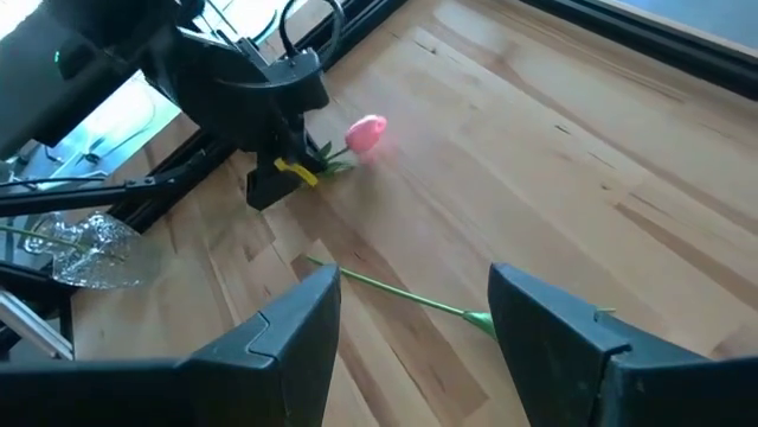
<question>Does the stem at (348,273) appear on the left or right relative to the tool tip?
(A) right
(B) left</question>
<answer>(B) left</answer>
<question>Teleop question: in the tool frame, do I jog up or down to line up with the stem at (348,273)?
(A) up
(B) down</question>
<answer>(B) down</answer>
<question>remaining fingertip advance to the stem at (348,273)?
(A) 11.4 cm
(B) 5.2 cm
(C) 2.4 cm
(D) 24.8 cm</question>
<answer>(D) 24.8 cm</answer>
